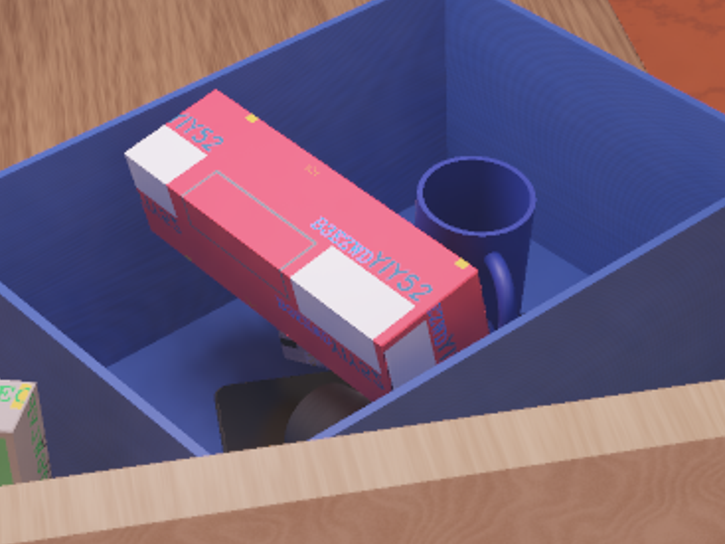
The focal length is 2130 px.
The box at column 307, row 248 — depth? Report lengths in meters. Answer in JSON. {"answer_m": 1.14}
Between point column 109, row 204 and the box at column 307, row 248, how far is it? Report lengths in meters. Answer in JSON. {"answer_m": 0.18}
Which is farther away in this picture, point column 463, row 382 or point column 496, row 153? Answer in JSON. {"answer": "point column 496, row 153"}
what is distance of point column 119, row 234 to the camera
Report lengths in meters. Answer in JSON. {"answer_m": 1.28}
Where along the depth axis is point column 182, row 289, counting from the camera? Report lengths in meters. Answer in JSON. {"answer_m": 1.34}
